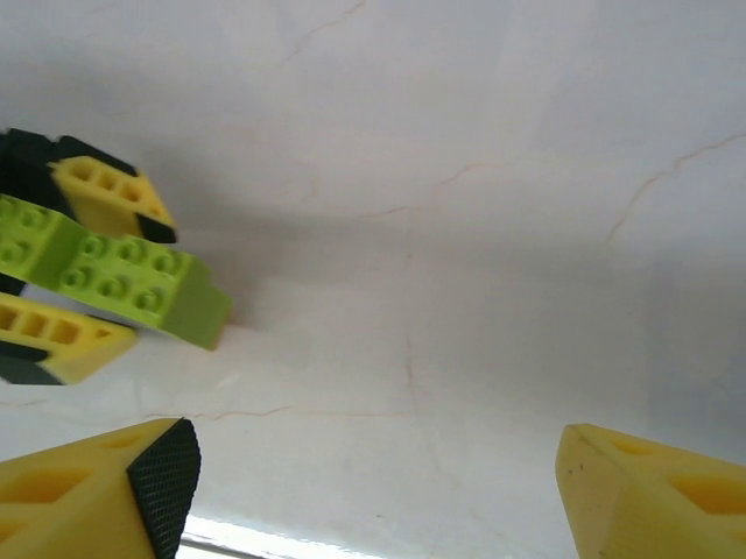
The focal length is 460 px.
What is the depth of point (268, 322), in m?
0.302
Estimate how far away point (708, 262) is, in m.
0.288
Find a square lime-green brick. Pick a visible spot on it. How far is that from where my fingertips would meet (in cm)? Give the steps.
Where the fingertips would meet: at (377, 443), depth ~ 9.4 cm
Square lime-green brick: at (40, 239), depth ~ 18.9 cm
Forward = object depth - fingertip depth = 18.9 - 9.4 = 9.5 cm
Right of the fingertips ~ -14.0 cm
Down from the fingertips ~ -5.0 cm
Distance = sqrt(forward**2 + right**2 + down**2) = sqrt(9.5**2 + (-14.0)**2 + (-5.0)**2) = 17.6 cm
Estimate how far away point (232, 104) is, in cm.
34.8
